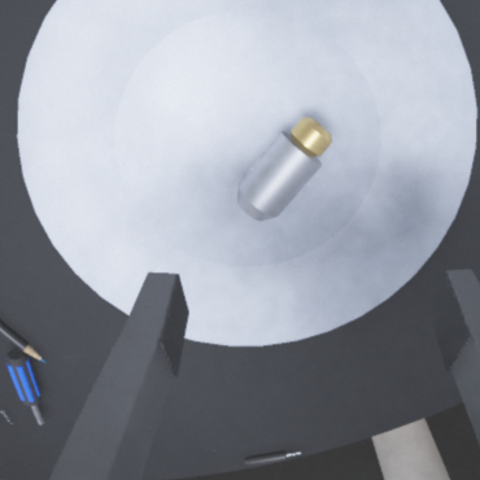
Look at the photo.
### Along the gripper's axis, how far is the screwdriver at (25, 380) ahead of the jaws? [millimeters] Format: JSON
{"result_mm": 28}

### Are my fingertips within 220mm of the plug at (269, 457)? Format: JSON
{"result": false}

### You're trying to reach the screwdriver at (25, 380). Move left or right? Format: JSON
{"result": "left"}

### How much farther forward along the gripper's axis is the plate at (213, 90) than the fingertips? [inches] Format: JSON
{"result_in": 4.1}

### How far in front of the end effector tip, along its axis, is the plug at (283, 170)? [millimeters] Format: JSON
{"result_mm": 74}

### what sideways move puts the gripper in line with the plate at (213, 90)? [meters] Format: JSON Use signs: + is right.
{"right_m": -0.043}

